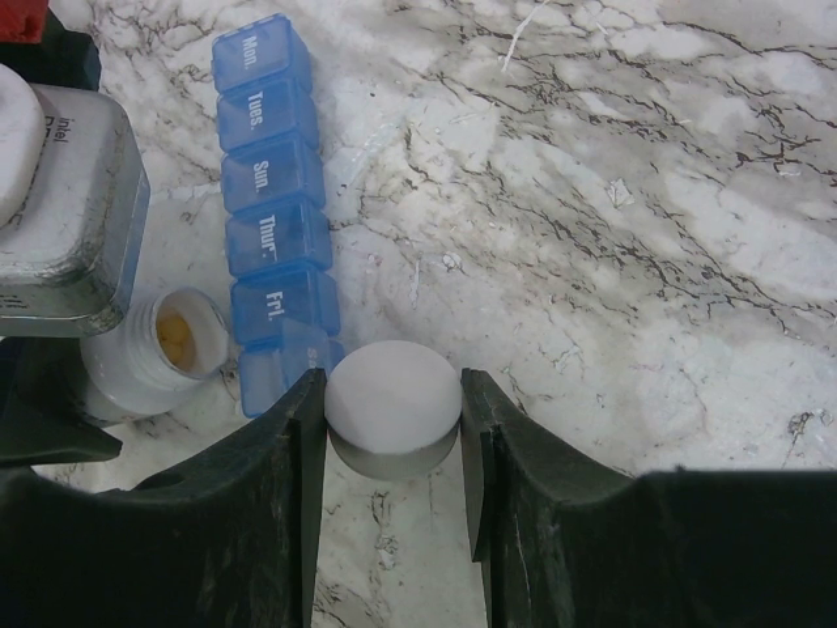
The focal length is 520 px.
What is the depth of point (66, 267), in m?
0.080
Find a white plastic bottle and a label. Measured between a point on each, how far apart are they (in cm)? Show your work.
White plastic bottle: pixel (126, 380), depth ≈ 17.7 cm
Label: pixel (275, 300), depth ≈ 20.3 cm
Offset across the image ≈ 5.3 cm
Depth offset = 20.3 - 17.7 = 2.6 cm
Straight-line distance = √(offset across the image² + depth offset²) = √(5.3² + 2.6²) = 5.9 cm
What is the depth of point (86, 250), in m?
0.082
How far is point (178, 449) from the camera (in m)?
0.232
